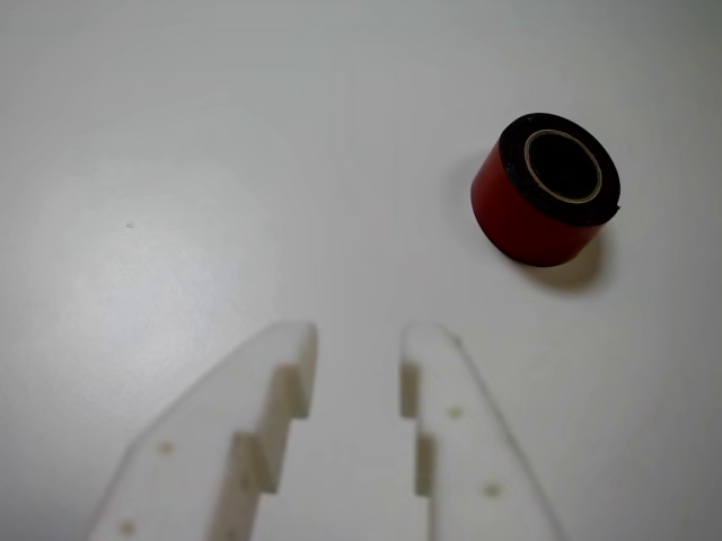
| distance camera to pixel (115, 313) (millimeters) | 187 |
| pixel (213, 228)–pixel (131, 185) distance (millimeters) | 73 |
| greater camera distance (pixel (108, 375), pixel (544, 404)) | pixel (544, 404) |
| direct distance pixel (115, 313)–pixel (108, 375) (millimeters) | 40 |
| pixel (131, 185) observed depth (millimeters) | 214 |
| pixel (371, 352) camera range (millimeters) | 201 |
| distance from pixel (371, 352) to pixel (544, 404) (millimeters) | 135 |
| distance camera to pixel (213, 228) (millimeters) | 212 |
